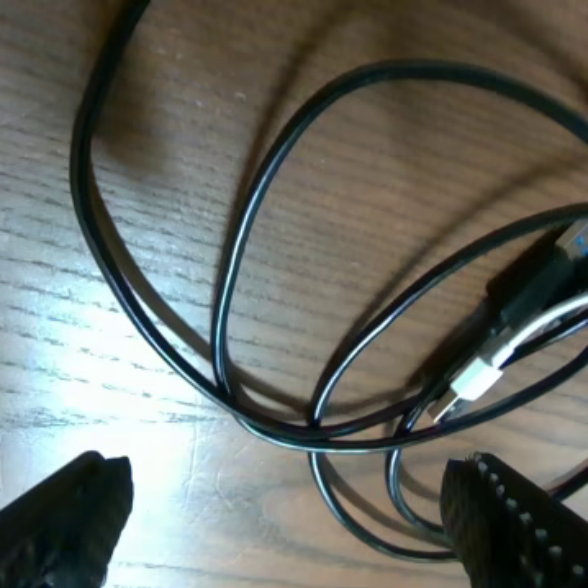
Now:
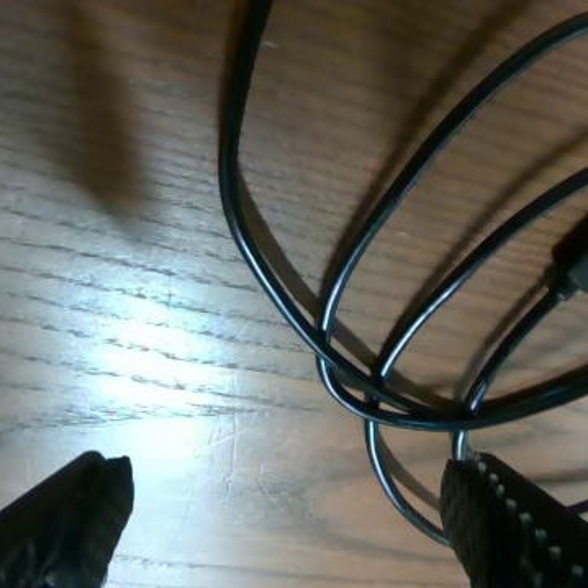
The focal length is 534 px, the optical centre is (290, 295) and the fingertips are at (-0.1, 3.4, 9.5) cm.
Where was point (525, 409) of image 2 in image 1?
[459, 424]
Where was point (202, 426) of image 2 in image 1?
[164, 432]
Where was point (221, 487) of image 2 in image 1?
[181, 491]
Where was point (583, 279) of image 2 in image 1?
[514, 314]
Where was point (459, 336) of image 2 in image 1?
[401, 358]
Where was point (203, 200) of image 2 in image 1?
[175, 227]
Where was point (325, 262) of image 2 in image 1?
[283, 286]
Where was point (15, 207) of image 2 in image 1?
[3, 225]
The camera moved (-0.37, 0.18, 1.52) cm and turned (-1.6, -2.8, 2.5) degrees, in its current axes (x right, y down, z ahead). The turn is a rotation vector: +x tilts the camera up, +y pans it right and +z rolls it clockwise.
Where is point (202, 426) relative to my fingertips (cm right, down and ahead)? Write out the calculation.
Match in image 1: (164, 432)
Lens distortion: small
Corrected for the turn = (164, 432) rotated by (1.6, 2.8, -2.5) degrees = (198, 420)
Shift in y = 420 − 426 = -6 px, too small to triangulate
Estimated depth ≈ 16.0 cm
Right of the camera = (x − centre x) × depth ÷ focal length = (202 − 290) × 16.0 ÷ 534 = -2.6 cm
Down from the camera = (y − centre y) × depth ÷ focal length = (426 − 295) × 16.0 ÷ 534 = 3.9 cm
Offset = (right, down, depth) − fingertips = (-2.6, 3.9, 16.0) − (-0.1, 3.4, 9.5) = (-2.5, 0.5, 6.5) cm
Is that point where the fingertips would close? no
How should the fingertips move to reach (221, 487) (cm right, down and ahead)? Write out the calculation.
Match in image 1: (181, 491)
Lens distortion: small
Corrected for the turn = (181, 491) rotated by (1.6, 2.8, -2.5) degrees = (217, 477)
Shift in y = 477 − 487 = -10 px
Pixels from centre = 477 − 295 = 182 px
Depth = (focal length × move down − pixels from centre × move ahead) ÷ shift = (534 × 0.18 − 182 × 1.52) ÷ (-10) = (96.12 − 276.64) ÷ (-10) = -180.52 ÷ (-10) = 18.1 cm
Right of the camera = (x − centre x) × depth ÷ focal length = (221 − 290) × 18.1 ÷ 534 = -2.3 cm
Down from the camera = (y − centre y) × depth ÷ focal length = (487 − 295) × 18.1 ÷ 534 = 6.5 cm
Offset = (right, down, depth) − fingertips = (-2.3, 6.5, 18.1) − (-0.1, 3.4, 9.5) = (-2.2, 3.1, 8.6) cm
Is that point where the fingertips would close? no
